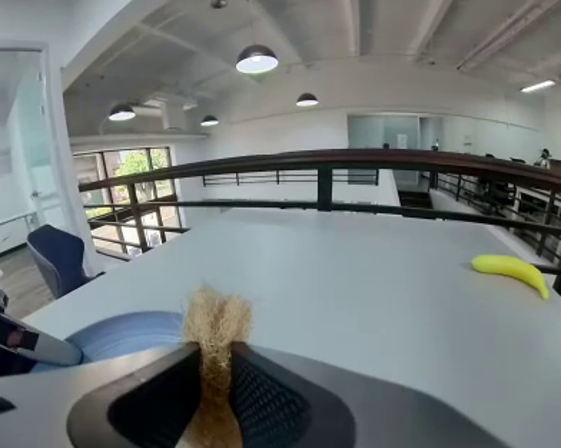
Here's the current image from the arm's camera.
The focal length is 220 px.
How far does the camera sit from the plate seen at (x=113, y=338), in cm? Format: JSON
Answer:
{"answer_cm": 18.8}
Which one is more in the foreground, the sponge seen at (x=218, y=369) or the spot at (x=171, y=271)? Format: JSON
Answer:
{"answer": "sponge seen at (x=218, y=369)"}
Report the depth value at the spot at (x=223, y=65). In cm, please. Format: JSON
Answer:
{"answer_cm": 469.3}
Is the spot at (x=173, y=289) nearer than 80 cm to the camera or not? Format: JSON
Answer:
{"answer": true}
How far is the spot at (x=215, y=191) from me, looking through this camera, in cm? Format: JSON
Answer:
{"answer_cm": 790.9}
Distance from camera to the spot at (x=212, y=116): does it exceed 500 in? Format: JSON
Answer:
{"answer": false}
